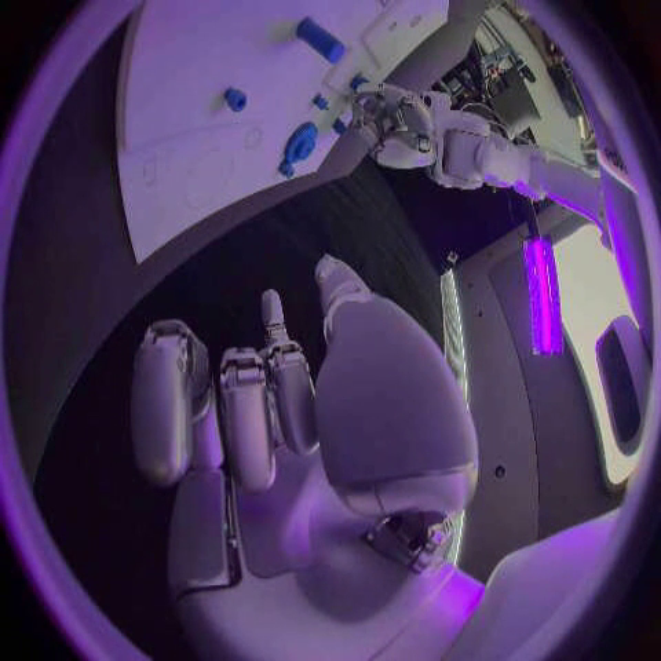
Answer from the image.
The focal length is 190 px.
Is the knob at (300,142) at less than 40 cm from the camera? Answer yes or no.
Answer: Yes
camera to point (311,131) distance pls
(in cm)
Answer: Approx. 21.4 cm
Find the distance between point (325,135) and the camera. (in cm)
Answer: Approx. 27.7 cm
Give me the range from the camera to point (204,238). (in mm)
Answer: Approx. 243 mm
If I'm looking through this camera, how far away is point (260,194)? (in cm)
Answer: Approx. 29.7 cm
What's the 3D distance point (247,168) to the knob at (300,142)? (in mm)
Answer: Approx. 90 mm
